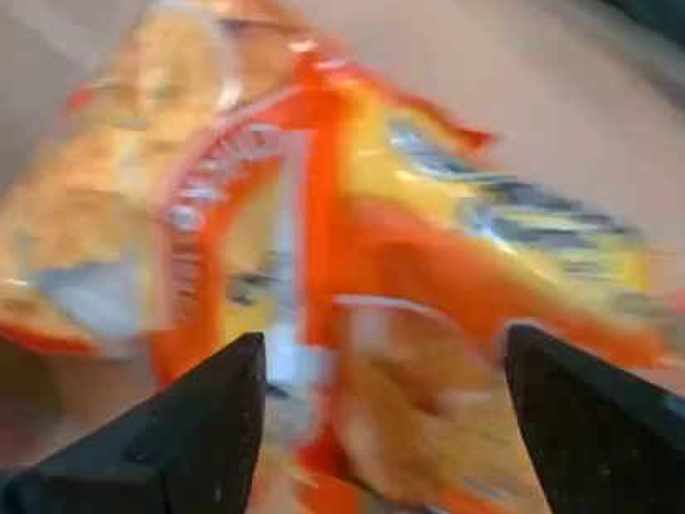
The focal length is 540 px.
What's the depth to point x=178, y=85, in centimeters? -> 14.9
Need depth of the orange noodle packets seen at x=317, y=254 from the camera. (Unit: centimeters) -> 15.0
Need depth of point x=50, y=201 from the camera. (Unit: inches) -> 5.7
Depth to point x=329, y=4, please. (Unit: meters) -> 0.236
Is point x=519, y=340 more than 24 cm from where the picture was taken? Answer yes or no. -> no
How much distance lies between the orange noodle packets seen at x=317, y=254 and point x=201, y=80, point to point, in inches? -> 2.3
